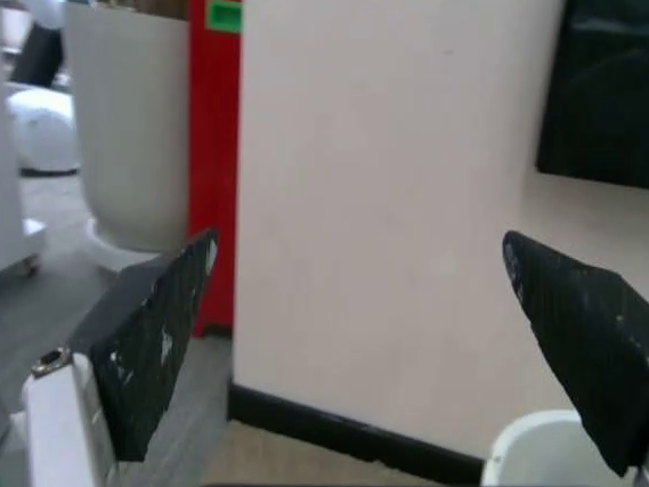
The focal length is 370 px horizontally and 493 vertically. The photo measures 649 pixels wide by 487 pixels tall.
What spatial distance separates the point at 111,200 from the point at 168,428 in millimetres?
436

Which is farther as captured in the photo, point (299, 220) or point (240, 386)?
point (240, 386)

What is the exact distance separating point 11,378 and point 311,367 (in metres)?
0.56

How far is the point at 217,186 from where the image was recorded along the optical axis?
2.428 ft

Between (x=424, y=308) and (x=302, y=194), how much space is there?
21.9 centimetres

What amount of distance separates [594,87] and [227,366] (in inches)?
28.00

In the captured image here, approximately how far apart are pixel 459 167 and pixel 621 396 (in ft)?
1.42

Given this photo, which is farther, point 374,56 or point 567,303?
point 374,56

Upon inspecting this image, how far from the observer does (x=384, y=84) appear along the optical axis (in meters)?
0.48

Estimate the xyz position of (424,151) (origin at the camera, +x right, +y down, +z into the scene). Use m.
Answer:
(0.133, -0.092, 0.489)

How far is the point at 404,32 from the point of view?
45.8cm

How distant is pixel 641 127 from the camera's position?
1.283 ft

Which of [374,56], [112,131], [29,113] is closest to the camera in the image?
[374,56]

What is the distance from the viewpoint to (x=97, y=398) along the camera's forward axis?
0.07 meters

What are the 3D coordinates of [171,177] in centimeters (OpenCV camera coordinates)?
(-34.4, -11.2, 83.8)

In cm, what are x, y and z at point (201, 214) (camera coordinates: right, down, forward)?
(-25.2, -4.4, 76.3)

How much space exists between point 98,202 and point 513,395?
90.4cm

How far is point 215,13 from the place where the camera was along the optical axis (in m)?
0.67

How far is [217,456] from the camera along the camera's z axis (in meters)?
0.61

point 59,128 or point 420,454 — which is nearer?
point 420,454

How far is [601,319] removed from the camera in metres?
0.08

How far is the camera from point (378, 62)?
0.47 m

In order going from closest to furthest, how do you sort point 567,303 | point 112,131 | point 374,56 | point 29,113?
1. point 567,303
2. point 374,56
3. point 112,131
4. point 29,113
